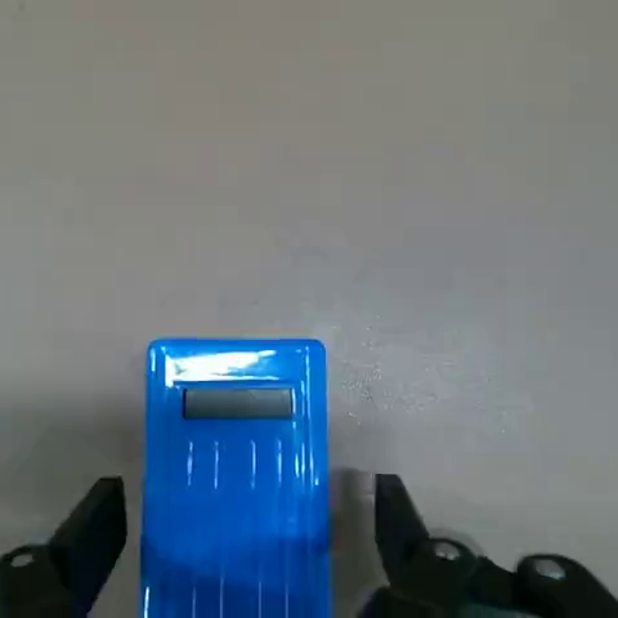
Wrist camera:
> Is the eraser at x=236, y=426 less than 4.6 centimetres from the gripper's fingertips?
yep
